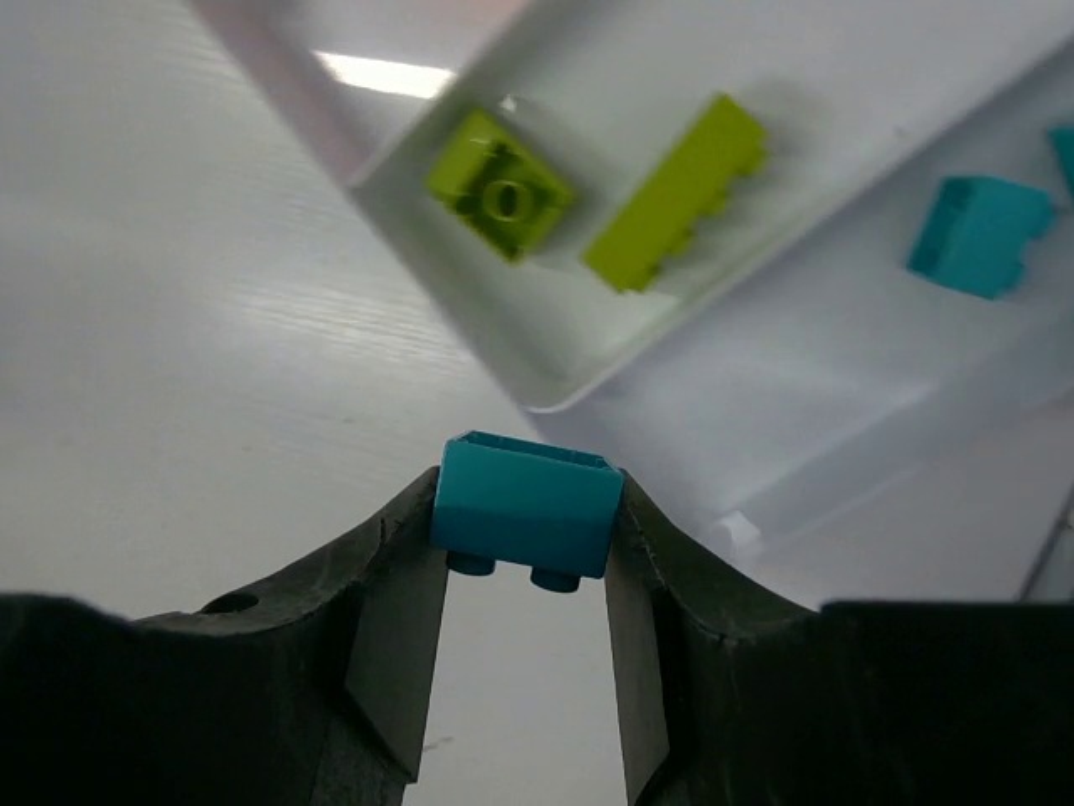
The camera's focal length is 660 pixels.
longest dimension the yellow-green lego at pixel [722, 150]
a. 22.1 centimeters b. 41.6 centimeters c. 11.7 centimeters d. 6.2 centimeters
d. 6.2 centimeters
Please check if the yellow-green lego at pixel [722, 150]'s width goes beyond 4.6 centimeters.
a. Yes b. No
b. No
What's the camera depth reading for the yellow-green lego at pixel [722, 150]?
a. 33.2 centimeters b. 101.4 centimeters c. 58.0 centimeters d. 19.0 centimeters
d. 19.0 centimeters
